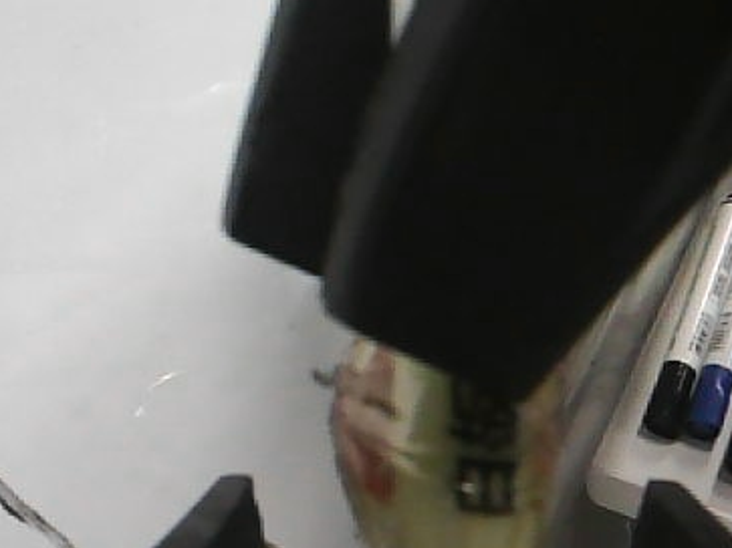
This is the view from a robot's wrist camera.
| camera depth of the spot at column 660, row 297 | 0.271 meters |
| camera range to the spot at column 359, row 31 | 0.099 meters |
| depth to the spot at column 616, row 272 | 0.075 meters |
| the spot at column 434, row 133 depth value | 0.071 meters |
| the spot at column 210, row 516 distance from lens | 0.101 meters |
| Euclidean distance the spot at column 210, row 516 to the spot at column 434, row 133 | 0.049 meters |
